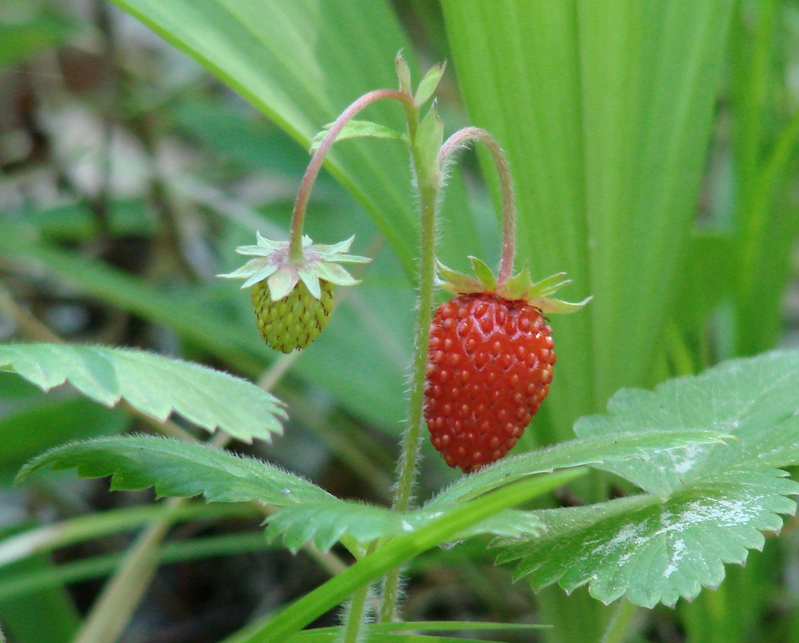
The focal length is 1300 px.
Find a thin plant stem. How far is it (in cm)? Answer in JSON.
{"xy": [416, 374], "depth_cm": 11.1}
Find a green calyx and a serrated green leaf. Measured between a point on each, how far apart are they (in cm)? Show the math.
Green calyx: pixel (508, 286), depth ≈ 11.8 cm
Serrated green leaf: pixel (177, 469), depth ≈ 10.4 cm
Gap across the image ≈ 3.1 cm
Depth gap = 11.8 - 10.4 = 1.4 cm
Total distance = √(gap across the image² + depth gap²) = √(3.1² + 1.4²) = 3.4 cm
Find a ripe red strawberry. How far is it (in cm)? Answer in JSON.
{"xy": [488, 363], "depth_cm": 11.5}
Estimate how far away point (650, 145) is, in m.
0.138
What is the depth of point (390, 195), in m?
0.137
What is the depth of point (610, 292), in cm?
14.0
